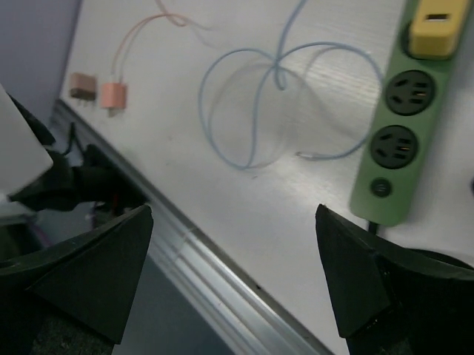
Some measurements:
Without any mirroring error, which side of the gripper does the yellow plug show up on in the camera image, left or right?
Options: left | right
right

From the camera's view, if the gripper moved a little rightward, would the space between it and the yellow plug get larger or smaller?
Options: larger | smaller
smaller

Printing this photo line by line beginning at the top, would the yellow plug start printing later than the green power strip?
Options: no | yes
no

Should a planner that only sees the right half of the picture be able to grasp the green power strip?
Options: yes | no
yes

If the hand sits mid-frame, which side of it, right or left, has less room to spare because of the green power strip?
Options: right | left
right

